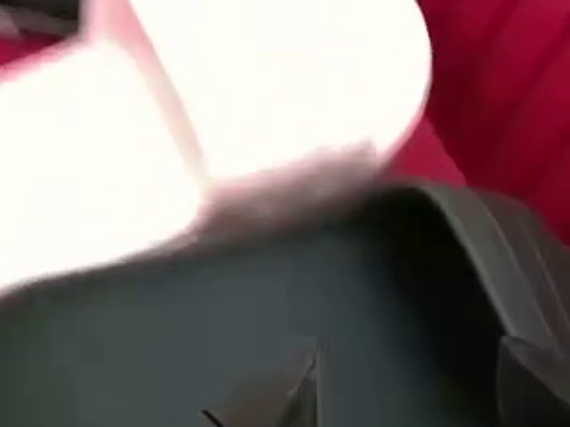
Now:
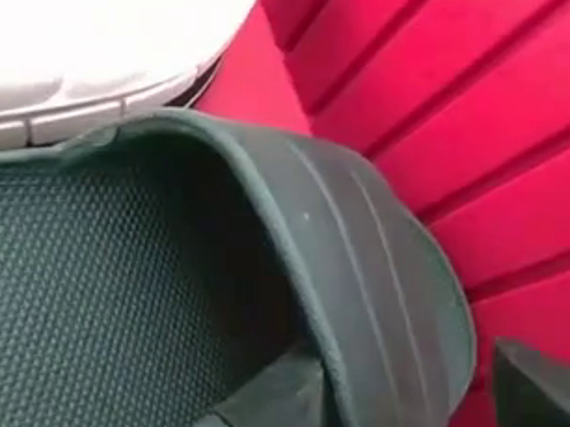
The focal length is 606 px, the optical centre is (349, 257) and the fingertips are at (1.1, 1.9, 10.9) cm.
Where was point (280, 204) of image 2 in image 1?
[470, 236]
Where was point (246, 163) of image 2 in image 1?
[448, 210]
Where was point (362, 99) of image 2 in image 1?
[506, 152]
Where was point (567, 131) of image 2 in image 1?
out of view
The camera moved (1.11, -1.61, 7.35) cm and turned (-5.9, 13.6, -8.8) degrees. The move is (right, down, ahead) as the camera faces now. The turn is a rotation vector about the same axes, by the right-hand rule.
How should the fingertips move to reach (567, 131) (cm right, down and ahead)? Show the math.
In image 1: out of view, so can't triangulate
Depth by eye ≈ 17.0 cm
Right of the camera = (x - centre x) · depth / focal length = (567 - 349) · 17.0 / 606 = 6.1 cm
Down from the camera = (y - centre y) · depth / focal length = (131 - 257) · 17.0 / 606 = -3.5 cm
From the fingertips = (right, down, depth) - fingertips = (6.1, -3.5, 17.0) - (1.1, 1.9, 10.9) = (5.0, -5.4, 6.1) cm
Is that point where the fingertips would close? no
